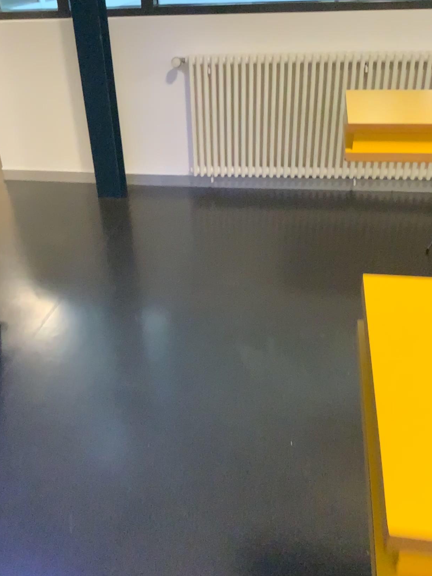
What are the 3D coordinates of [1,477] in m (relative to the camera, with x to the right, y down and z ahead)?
(-0.67, 0.59, 1.74)

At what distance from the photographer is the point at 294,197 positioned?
367 cm

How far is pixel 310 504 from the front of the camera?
1.63 m

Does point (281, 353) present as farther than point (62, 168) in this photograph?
No

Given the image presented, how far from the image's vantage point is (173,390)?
2.08 m

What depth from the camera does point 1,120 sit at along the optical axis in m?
3.91

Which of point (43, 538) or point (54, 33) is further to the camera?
point (54, 33)

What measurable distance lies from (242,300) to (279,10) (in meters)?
1.83

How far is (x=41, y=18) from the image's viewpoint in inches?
139

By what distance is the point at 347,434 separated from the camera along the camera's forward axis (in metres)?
1.86

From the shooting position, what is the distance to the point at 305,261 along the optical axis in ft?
9.58

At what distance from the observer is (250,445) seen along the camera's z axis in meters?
1.83

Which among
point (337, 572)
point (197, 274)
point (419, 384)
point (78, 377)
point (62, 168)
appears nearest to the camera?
point (419, 384)

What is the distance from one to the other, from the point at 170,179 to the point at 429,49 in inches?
69.7

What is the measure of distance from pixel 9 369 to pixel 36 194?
6.39 feet

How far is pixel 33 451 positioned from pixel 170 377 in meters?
0.56

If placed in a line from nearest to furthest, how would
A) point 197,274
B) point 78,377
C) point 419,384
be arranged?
point 419,384 → point 78,377 → point 197,274

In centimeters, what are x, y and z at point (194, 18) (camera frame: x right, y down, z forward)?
(-13, -162, 337)

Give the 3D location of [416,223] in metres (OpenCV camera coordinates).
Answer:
(1.14, -0.36, 3.23)

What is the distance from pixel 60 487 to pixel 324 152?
105 inches

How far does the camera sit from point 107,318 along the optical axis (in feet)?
8.21

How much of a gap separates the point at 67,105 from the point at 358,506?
3137 millimetres

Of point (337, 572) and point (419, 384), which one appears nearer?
point (419, 384)
